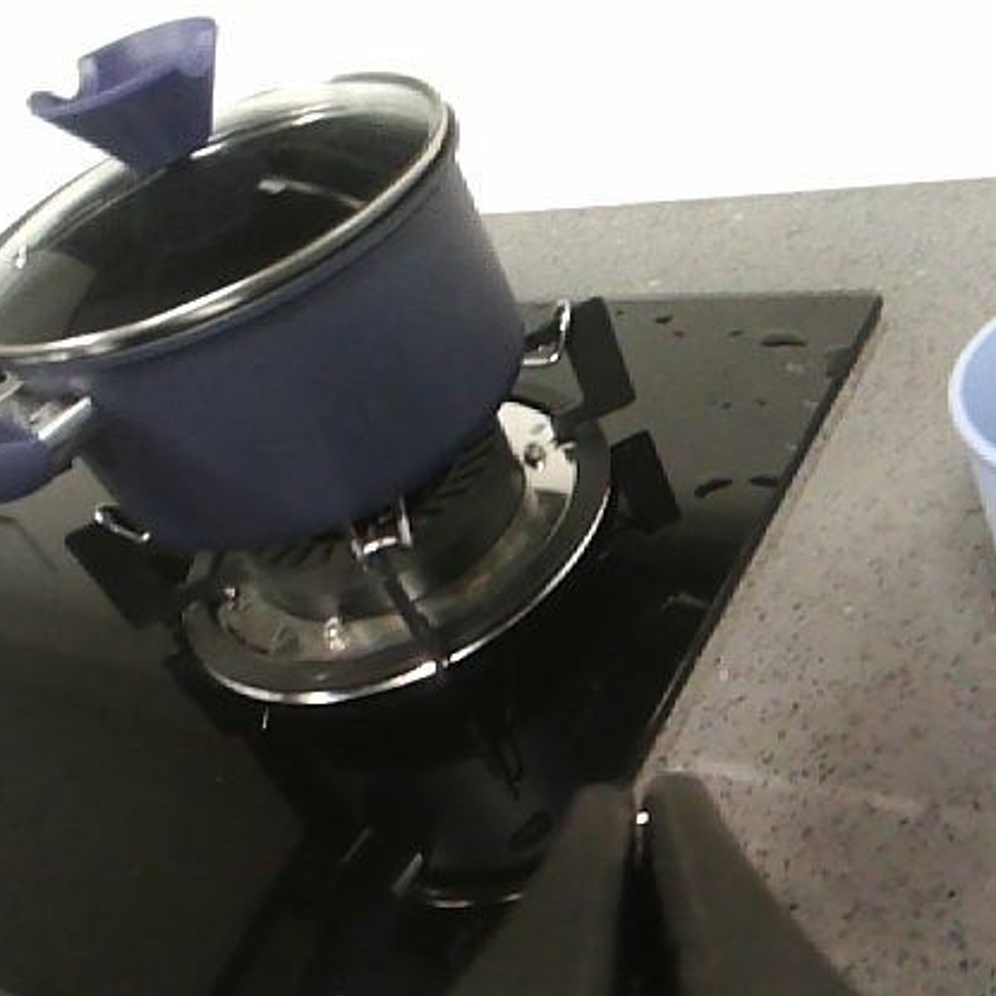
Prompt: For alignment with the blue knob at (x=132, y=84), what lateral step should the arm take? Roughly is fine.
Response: 145 millimeters to the left

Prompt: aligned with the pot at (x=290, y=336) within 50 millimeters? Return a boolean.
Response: false

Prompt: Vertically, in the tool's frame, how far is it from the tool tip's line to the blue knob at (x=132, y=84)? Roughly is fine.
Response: 77 millimeters up

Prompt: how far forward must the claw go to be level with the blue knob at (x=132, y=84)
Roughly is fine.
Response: approx. 271 millimeters

